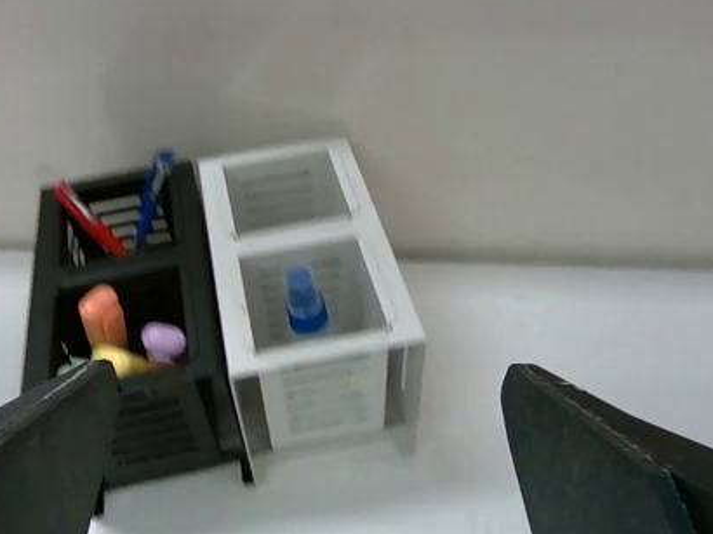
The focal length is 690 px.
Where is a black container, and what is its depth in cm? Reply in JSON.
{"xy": [178, 425], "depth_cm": 40.1}
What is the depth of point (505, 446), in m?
0.46
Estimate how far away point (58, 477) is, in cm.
11.9
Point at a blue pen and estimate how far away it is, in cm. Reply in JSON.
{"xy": [162, 162], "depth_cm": 46.8}
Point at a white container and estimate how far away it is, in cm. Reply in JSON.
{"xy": [282, 206], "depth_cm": 51.3}
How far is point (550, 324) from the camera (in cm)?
52.8
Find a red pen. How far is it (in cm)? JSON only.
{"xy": [89, 223], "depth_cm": 46.8}
